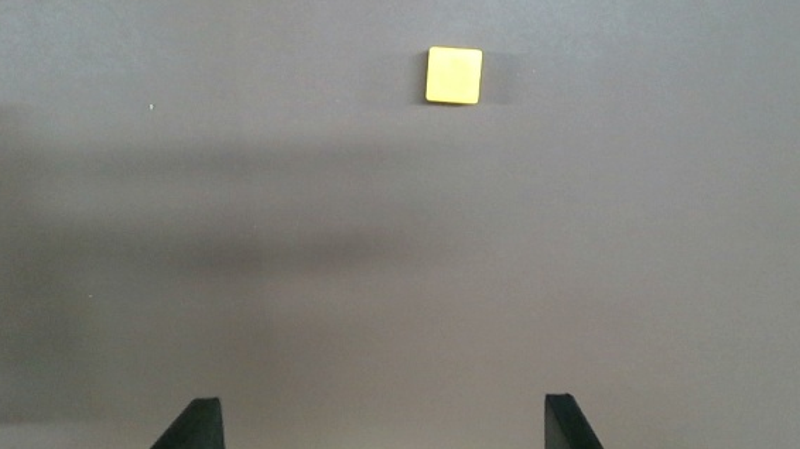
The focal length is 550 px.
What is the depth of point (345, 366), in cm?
65.0
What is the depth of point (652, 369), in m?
0.641
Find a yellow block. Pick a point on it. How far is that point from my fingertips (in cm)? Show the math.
Where the fingertips would meet: at (384, 404), depth: about 16.4 cm
Yellow block: at (453, 75), depth: about 52.5 cm
Ahead = object depth - fingertip depth = 52.5 - 16.4 = 36.1 cm
Right of the fingertips: about 4.2 cm
Down from the fingertips: about -18.4 cm
Straight-line distance = sqrt(ahead^2 + right^2 + down^2) = sqrt(36.1^2 + 4.2^2 + (-18.4)^2) = 40.7 cm
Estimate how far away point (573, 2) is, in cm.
54.3
